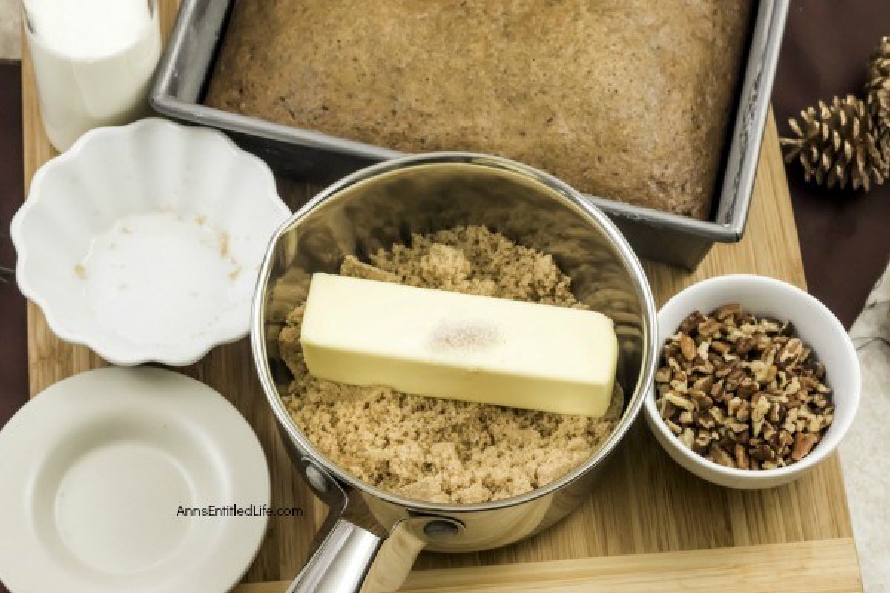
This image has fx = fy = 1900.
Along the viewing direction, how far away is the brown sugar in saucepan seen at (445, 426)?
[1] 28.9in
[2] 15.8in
[1] 28.9in
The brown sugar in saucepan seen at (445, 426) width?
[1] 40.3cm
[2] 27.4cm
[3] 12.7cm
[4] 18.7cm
[3] 12.7cm
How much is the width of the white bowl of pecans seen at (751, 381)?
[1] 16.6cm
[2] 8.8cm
[2] 8.8cm
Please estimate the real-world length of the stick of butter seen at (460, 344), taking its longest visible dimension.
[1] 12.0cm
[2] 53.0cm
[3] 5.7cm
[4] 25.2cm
[1] 12.0cm
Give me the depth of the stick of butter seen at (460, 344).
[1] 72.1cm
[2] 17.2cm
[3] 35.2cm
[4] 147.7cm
[1] 72.1cm
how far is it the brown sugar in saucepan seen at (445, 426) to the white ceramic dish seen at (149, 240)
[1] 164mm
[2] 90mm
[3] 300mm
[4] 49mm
[1] 164mm
